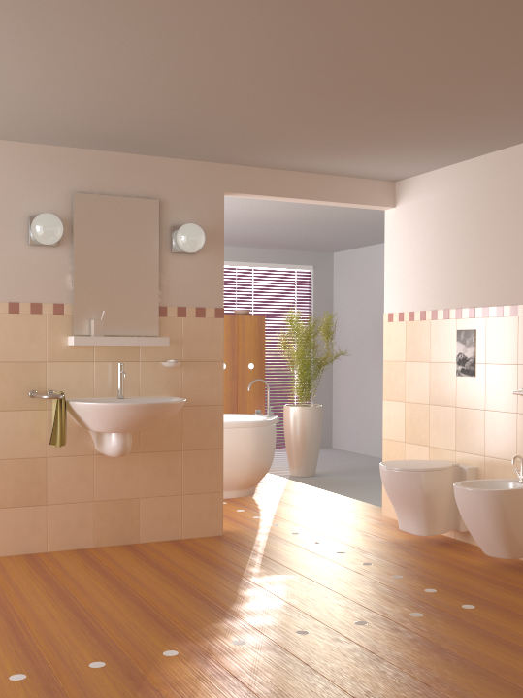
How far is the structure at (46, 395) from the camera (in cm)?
464.2
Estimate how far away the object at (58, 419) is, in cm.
466.7
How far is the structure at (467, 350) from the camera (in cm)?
511.2
